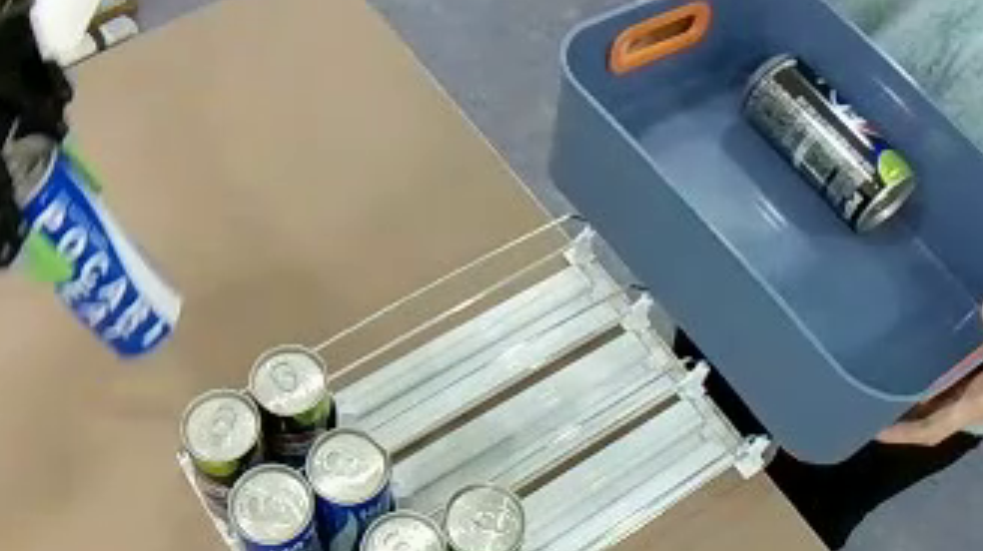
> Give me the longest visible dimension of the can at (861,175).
13.1 centimeters
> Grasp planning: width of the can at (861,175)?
5.4 centimeters
